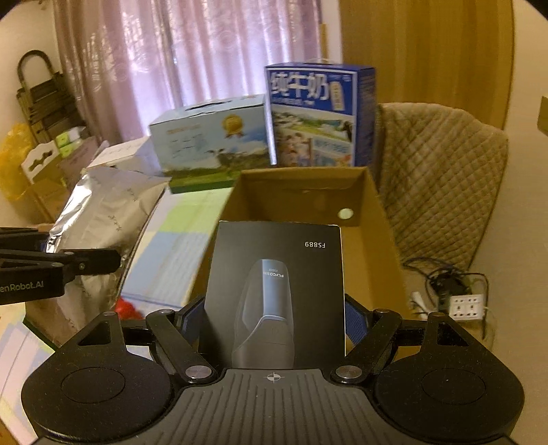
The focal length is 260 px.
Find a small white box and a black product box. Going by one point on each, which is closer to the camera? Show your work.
Small white box: pixel (136, 155), depth: about 57.6 cm
Black product box: pixel (274, 297), depth: about 12.3 cm
Comparison: 12.3 < 57.6
Answer: black product box
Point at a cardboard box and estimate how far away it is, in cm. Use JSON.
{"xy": [204, 144], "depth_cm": 54.9}
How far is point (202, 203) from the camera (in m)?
0.60
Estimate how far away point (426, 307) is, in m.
0.65
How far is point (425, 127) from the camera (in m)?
0.51
